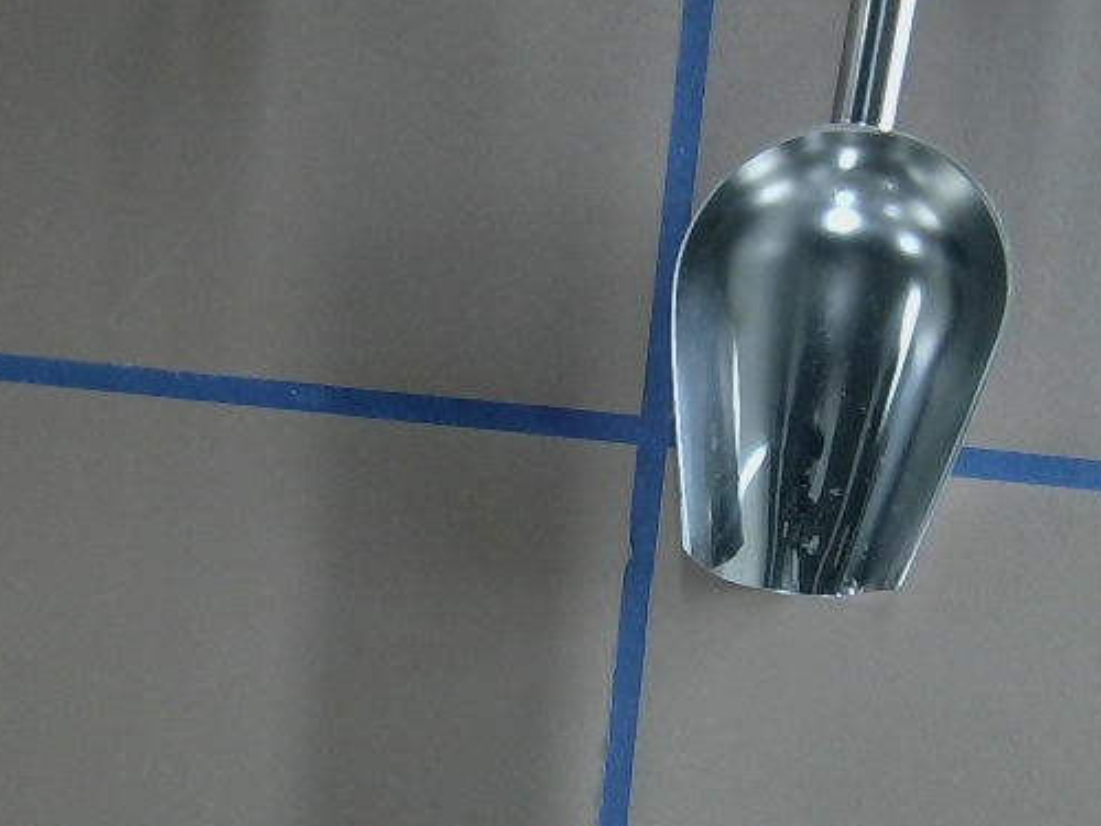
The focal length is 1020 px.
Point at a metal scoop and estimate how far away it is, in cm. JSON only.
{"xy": [831, 399], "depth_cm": 31.4}
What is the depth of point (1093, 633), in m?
0.337
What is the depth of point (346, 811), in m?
0.363
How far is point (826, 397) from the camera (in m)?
0.314
